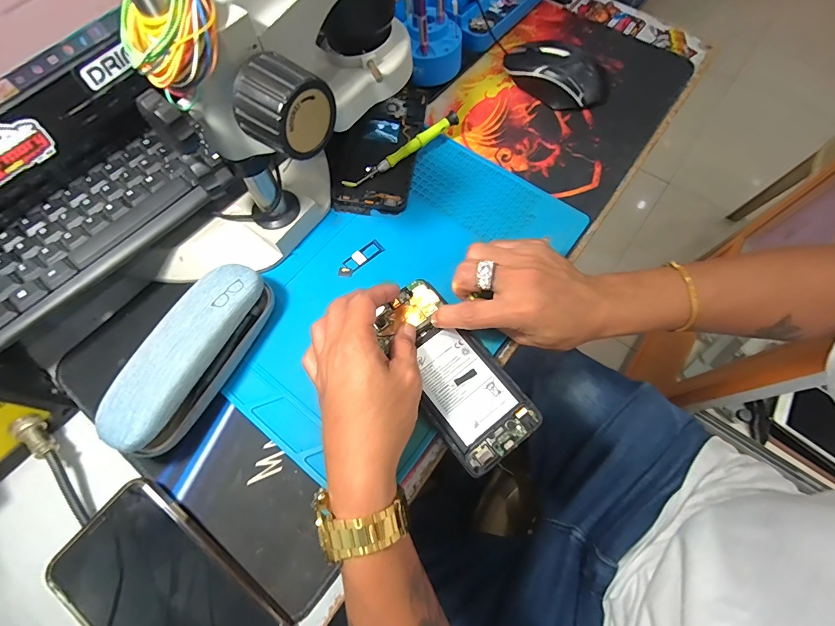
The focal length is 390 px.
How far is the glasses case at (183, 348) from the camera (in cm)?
30.9
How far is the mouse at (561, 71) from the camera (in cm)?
43.5
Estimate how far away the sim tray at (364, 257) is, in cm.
37.0
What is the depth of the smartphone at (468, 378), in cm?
32.0
